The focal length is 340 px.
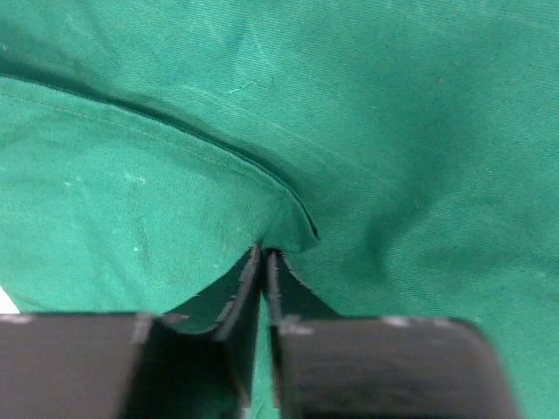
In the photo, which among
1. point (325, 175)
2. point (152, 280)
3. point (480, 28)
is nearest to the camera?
point (480, 28)

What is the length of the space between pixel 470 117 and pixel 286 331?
0.112m

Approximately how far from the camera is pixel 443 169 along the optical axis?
0.401 ft

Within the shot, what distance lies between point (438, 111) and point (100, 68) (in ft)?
0.422

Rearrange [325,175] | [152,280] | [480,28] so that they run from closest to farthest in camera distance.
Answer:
1. [480,28]
2. [325,175]
3. [152,280]

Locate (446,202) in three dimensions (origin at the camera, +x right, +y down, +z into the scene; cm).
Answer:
(6.2, -0.4, 12.6)

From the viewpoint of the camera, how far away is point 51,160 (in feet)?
0.498

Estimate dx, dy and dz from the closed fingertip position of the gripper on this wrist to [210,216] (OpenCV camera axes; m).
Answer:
(-0.024, -0.016, 0.000)

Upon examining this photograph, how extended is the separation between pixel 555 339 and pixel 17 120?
24.0cm

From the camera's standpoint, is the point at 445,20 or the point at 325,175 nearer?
the point at 445,20

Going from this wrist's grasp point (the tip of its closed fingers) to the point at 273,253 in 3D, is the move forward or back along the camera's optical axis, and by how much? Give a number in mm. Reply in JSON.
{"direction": "back", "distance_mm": 19}

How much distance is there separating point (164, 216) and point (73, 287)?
0.071m

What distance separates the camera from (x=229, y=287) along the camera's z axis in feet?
0.315

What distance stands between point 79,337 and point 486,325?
15.4 cm

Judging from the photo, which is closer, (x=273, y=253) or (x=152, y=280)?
(x=273, y=253)

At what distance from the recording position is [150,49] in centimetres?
13.0

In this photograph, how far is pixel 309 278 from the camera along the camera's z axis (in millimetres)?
149

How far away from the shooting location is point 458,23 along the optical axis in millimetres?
105

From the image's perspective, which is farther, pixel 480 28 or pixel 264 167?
pixel 264 167

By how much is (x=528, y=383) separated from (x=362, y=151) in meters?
0.124

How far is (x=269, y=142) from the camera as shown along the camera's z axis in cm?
13.4

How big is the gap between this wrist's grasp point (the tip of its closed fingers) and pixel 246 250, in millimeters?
9

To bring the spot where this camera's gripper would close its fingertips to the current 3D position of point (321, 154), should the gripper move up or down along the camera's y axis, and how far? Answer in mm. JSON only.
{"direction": "up", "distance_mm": 39}

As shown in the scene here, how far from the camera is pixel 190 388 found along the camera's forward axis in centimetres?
4.5

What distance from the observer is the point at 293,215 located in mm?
141

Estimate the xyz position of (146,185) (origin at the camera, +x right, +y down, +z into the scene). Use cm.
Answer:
(-5.8, -1.2, 15.0)

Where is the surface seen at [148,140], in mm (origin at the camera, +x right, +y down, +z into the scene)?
(-54, -31, 142)
